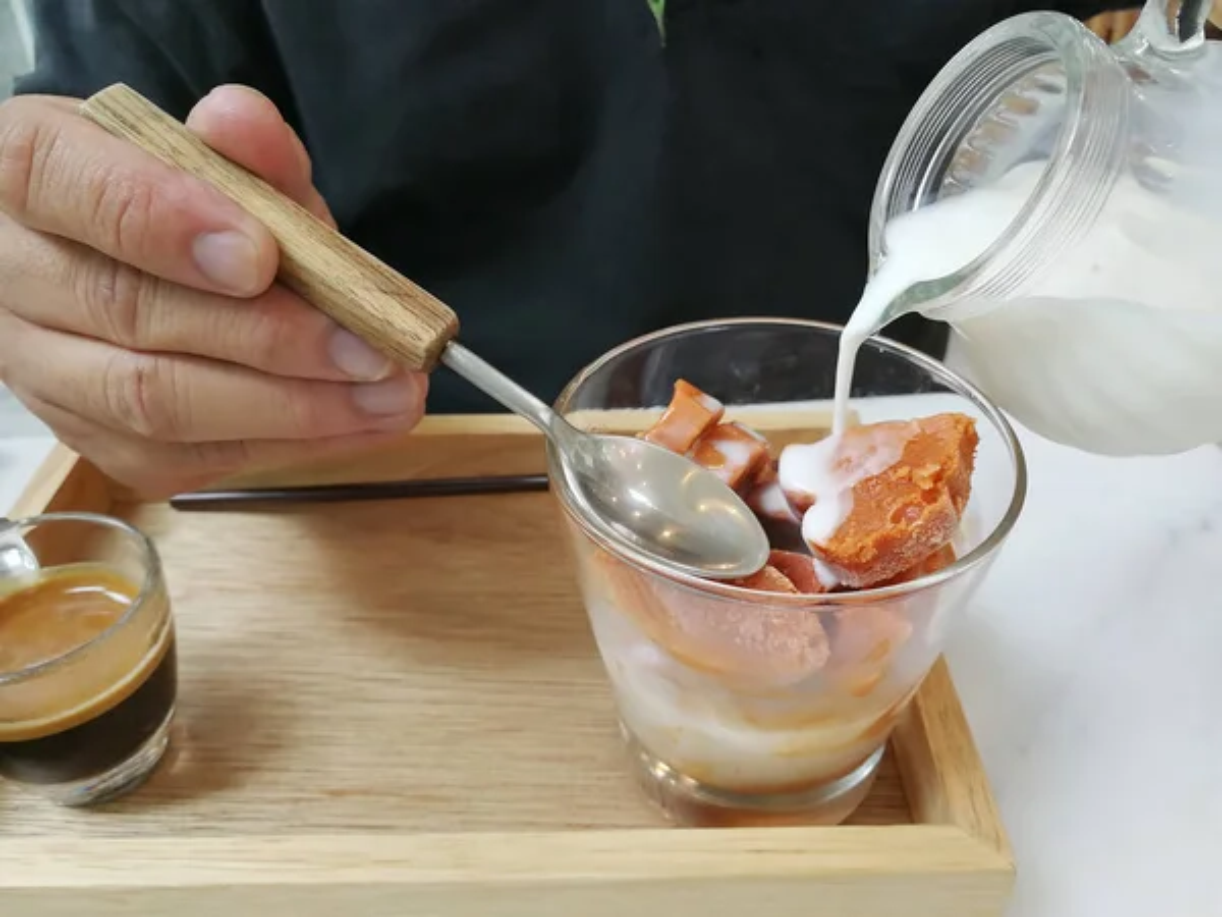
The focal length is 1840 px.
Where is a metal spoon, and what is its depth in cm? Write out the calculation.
Position in the image: (424, 341)
Opposite edges: (94, 96), (760, 567)
Span in pixels = sqrt((760 - 94)^2 + (567 - 96)^2) = 816 px
Actual span ≈ 15.0 cm
Distance from the camera = focal length * actual span / span in pixels = 1840 * 15.0 / 816 = 33.8 cm
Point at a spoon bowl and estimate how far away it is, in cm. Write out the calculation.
Position in the image: (662, 504)
Opposite edges: (557, 443), (764, 563)
Span in pixels = sqrt((764 - 557)^2 + (563 - 443)^2) = 239 px
Actual span ≈ 4.4 cm
Distance from the camera = focal length * actual span / span in pixels = 1840 * 4.4 / 239 = 33.9 cm
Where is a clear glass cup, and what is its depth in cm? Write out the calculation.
Position in the image: (772, 653)
Opposite edges: (740, 824), (813, 322)
Span in pixels = sqrt((813 - 740)^2 + (824 - 322)^2) = 507 px
Actual span ≈ 9.0 cm
Distance from the camera = focal length * actual span / span in pixels = 1840 * 9.0 / 507 = 32.7 cm
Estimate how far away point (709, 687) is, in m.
0.32
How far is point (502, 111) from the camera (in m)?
0.47
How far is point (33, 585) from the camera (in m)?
0.36
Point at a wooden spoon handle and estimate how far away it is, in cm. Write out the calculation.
Position in the image: (298, 239)
Opposite edges: (98, 92), (440, 349)
Span in pixels = sqrt((440 - 98)^2 + (349 - 92)^2) = 428 px
Actual span ≈ 7.9 cm
Distance from the camera = focal length * actual span / span in pixels = 1840 * 7.9 / 428 = 34.0 cm
